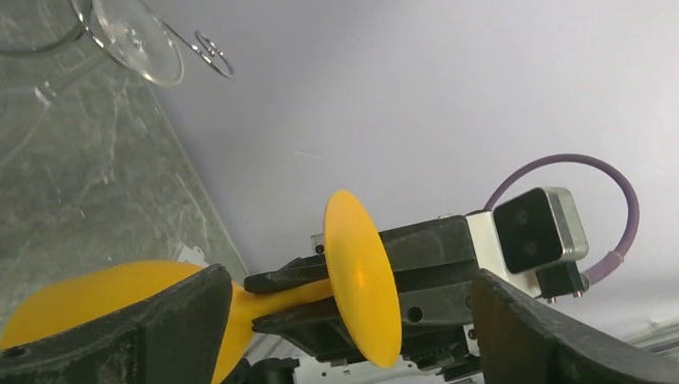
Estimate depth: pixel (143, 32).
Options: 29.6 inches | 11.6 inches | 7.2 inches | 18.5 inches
11.6 inches
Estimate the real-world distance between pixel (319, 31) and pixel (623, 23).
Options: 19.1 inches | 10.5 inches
19.1 inches
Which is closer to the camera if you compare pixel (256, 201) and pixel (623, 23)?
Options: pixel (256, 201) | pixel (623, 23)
pixel (623, 23)
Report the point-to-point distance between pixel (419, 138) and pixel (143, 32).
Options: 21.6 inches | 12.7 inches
21.6 inches
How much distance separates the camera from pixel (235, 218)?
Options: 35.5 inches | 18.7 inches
35.5 inches
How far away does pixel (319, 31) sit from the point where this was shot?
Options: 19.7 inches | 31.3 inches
31.3 inches
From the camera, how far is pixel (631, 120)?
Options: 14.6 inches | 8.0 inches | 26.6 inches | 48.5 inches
26.6 inches
